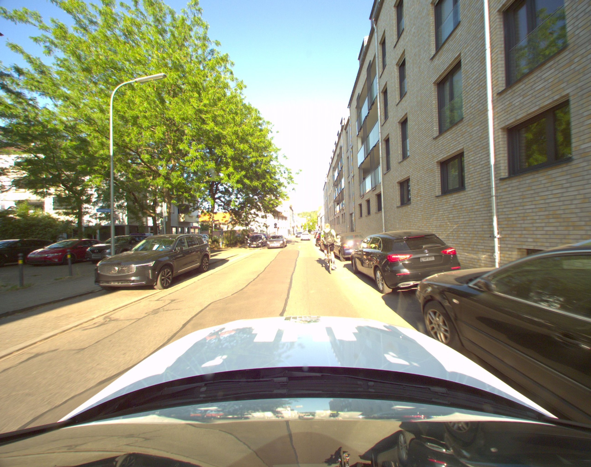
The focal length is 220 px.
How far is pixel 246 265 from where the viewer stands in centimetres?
1133

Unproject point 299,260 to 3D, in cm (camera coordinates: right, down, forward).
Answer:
(2, 154, 1194)

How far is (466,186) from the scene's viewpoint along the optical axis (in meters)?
6.69

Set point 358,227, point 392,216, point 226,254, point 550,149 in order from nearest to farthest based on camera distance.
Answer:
point 550,149 < point 392,216 < point 226,254 < point 358,227

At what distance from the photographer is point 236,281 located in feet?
24.9

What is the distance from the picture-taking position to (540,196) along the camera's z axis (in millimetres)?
4674

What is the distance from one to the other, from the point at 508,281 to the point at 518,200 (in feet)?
15.4

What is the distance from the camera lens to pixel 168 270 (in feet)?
24.1

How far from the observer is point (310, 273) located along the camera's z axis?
824 centimetres

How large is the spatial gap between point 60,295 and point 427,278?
961 centimetres

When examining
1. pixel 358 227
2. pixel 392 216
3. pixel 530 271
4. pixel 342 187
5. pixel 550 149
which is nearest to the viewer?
pixel 530 271

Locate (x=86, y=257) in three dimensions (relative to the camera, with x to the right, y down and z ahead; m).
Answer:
(-13.17, 1.52, 13.68)

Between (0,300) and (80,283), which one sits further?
(80,283)

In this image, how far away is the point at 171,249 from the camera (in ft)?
31.0

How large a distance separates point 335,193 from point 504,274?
36.7m

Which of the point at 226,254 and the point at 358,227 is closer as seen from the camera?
the point at 226,254

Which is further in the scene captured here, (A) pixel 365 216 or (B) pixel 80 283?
(A) pixel 365 216

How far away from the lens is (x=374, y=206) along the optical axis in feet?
50.5

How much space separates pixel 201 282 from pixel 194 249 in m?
2.11

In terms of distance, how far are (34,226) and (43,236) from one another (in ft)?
4.30

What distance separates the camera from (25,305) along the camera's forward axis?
18.0 ft

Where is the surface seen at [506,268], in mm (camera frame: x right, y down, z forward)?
(1940, 341, 2074)

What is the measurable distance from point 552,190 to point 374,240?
3645 mm
